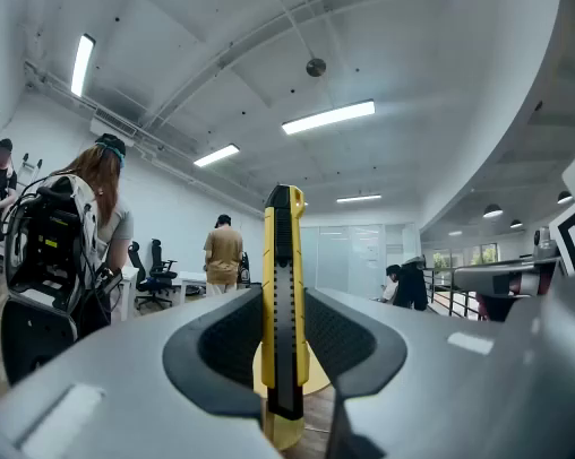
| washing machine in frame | No |
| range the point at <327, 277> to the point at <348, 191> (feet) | 5.3 |
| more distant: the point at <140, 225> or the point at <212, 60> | point at <140, 225> |
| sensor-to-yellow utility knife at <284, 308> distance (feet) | 0.3 |
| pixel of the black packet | No black packet in this image |
